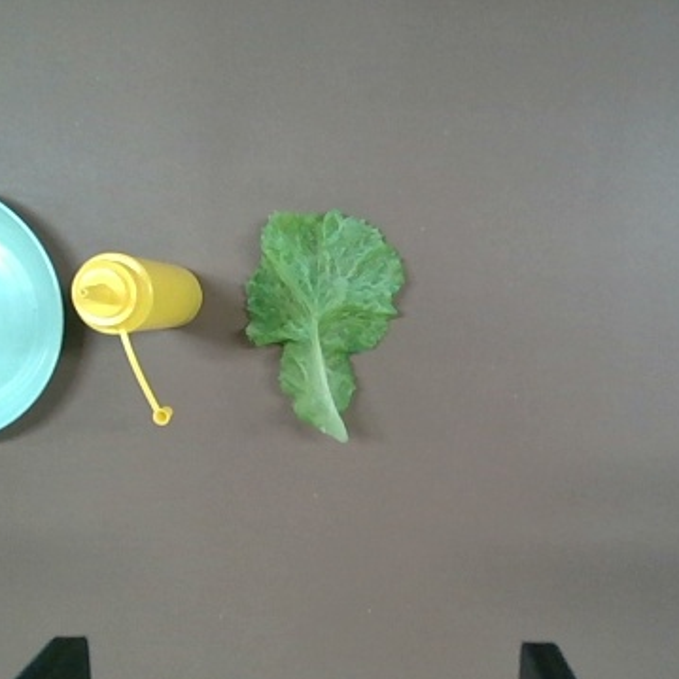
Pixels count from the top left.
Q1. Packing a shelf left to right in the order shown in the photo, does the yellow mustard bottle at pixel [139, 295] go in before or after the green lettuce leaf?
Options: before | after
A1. before

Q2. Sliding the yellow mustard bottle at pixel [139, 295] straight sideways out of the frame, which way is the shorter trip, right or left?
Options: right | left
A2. left

